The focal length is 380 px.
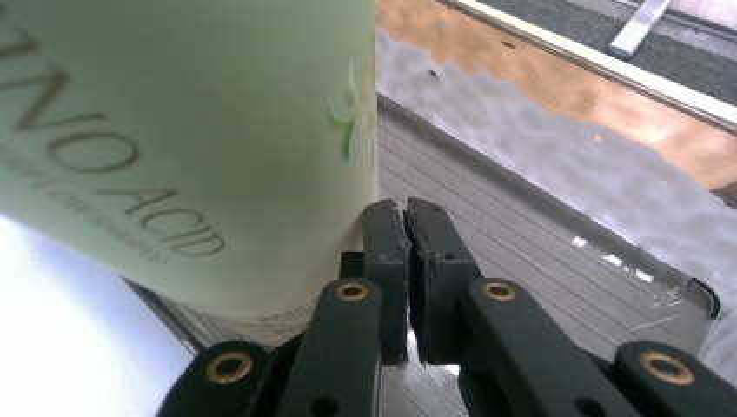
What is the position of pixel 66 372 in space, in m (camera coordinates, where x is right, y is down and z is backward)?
(-0.131, 0.072, -0.164)

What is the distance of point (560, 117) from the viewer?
15.7 centimetres

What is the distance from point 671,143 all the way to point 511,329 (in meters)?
0.121

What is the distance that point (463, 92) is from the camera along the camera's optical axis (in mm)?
184

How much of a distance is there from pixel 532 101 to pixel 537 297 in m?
0.086

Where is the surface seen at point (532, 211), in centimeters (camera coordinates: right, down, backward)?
(8.3, 0.2, -18.9)

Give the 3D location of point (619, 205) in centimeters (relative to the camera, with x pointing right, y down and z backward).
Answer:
(11.4, -0.1, -17.0)

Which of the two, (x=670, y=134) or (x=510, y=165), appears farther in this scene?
(x=510, y=165)

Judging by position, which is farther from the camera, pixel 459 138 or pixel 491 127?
pixel 459 138

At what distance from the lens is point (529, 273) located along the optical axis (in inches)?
6.86

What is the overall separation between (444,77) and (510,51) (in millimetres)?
41

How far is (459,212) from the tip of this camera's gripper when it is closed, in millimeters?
87

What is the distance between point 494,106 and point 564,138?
0.034 metres

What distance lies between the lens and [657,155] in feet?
0.462

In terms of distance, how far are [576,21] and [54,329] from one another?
146.4 cm

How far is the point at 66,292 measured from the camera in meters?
0.181

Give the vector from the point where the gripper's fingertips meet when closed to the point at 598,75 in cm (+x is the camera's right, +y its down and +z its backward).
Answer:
(7.3, -5.4, -2.1)

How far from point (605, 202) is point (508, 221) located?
0.044m

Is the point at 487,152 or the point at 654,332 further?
the point at 487,152

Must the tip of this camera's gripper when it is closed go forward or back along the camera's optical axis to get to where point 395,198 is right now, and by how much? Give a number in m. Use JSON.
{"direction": "forward", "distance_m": 0.083}

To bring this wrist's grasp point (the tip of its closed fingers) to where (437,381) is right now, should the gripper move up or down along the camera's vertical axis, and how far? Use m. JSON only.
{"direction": "down", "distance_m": 0.065}

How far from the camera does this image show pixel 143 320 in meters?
0.173

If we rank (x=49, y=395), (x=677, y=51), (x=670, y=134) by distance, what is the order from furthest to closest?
(x=677, y=51)
(x=49, y=395)
(x=670, y=134)

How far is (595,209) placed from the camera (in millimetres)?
181

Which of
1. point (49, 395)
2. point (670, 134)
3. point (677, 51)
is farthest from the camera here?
point (677, 51)

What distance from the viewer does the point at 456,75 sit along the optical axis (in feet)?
0.587

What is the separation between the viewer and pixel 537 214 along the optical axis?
0.616 ft
